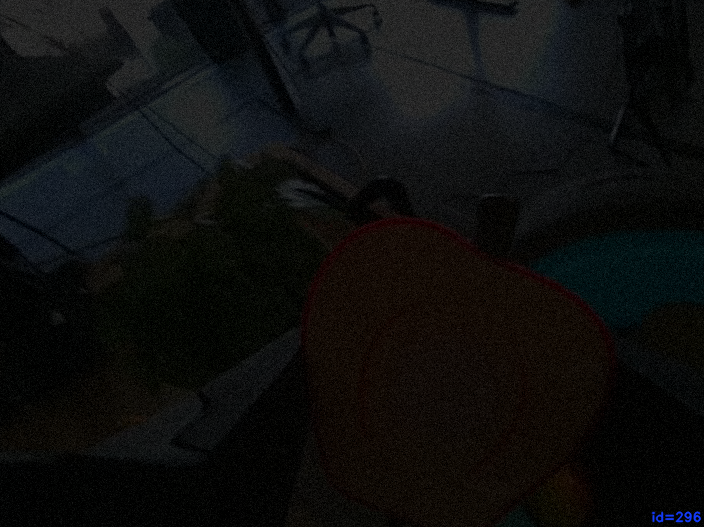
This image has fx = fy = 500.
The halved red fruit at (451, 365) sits nine centimetres from the camera.
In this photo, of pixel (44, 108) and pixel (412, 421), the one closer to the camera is pixel (412, 421).
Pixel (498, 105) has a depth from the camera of two hundred fifteen centimetres.
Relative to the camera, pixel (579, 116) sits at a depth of one hundred ninety-two centimetres.
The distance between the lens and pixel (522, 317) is eight centimetres.
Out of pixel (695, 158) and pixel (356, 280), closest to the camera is pixel (356, 280).
